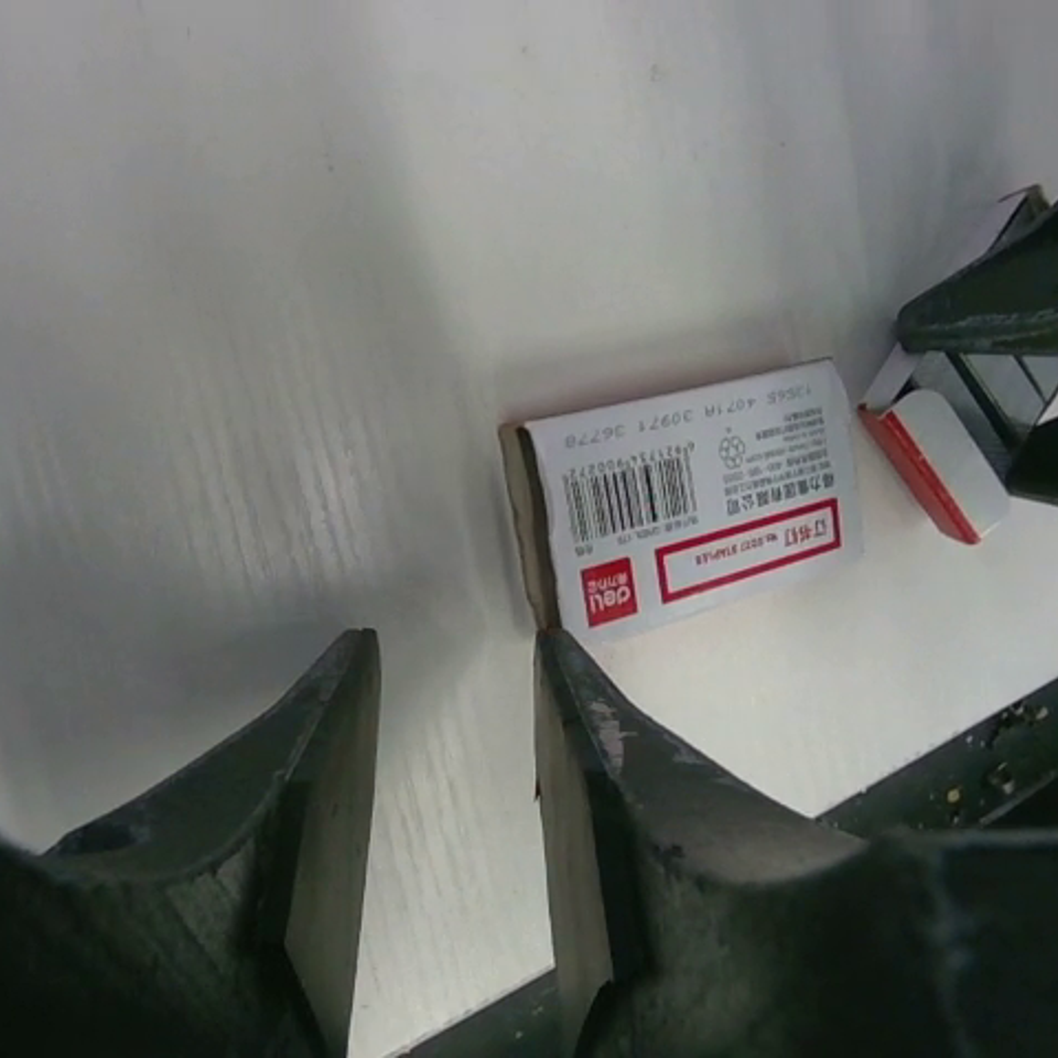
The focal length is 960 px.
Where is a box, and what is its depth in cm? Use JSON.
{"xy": [682, 490], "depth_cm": 16.4}
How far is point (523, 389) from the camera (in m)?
0.162
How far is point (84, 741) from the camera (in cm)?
13.5
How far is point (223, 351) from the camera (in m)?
0.139
